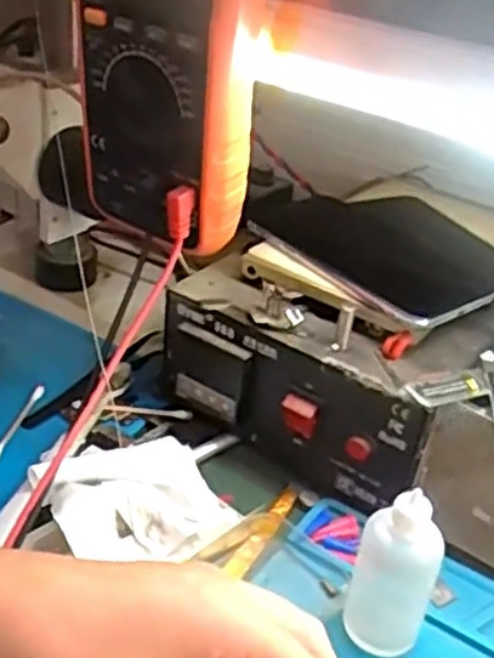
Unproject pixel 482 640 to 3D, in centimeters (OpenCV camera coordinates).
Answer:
(10.9, 14.4, 39.1)

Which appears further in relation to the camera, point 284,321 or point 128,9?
point 284,321

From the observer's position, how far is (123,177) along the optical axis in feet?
1.355

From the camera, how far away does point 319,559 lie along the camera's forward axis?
1.384 feet

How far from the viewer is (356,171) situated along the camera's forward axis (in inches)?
26.50

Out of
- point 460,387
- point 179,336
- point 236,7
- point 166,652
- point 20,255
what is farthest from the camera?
point 20,255

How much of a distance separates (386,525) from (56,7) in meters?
0.356

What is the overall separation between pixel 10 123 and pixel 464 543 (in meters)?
0.337

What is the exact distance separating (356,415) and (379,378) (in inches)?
0.95

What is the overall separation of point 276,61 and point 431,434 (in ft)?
0.642

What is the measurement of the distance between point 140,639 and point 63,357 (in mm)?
277

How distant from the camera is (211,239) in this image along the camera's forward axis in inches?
15.87

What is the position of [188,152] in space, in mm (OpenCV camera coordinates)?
(-27, -82, 384)

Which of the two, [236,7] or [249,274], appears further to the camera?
[249,274]

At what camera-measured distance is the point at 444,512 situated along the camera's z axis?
1.444 ft

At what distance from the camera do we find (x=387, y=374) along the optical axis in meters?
0.422

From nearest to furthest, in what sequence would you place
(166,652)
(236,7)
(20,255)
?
1. (166,652)
2. (236,7)
3. (20,255)

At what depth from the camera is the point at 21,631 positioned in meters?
0.276

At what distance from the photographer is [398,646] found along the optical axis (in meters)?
0.379

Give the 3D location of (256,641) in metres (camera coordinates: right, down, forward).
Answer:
(0.003, 0.109, 0.294)

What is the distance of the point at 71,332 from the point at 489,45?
0.320 m

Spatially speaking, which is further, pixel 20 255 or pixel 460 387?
pixel 20 255

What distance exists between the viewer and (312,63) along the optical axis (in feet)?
1.316
